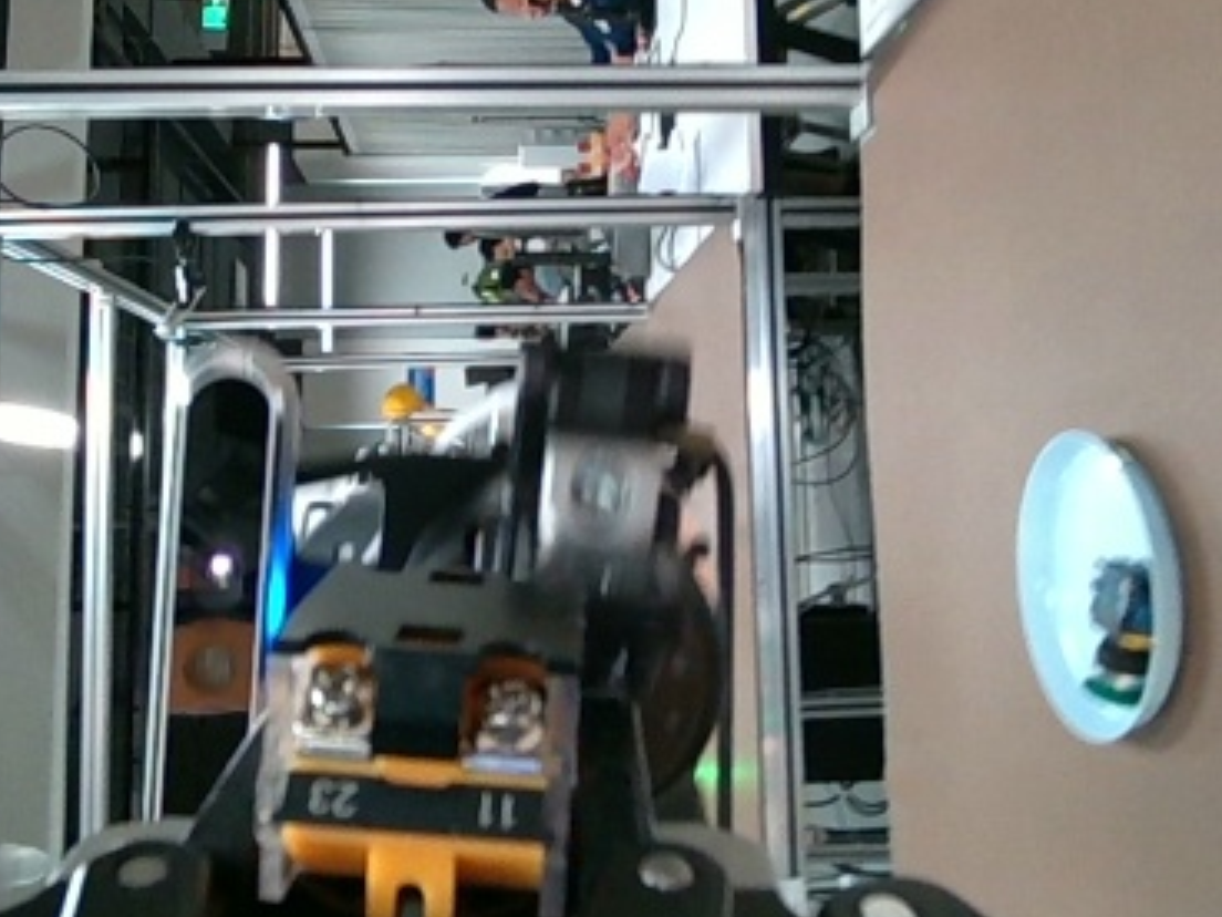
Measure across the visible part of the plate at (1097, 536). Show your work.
Physical size ≈ 18.5 cm
Edge pixels: (1099, 436), (1099, 742)
Apparent size = 742 - 436 = 306 px
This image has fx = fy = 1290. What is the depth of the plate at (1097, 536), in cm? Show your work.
Depth = focal length × physical size / apparent size = 1290 × 18.5 / 306 = 78.0 cm
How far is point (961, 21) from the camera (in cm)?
105.9
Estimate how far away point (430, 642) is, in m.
0.126
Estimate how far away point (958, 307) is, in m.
1.069
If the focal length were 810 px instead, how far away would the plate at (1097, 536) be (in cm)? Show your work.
Depth = focal length × physical size / apparent size = 810 × 18.5 / 306 = 49.0 cm
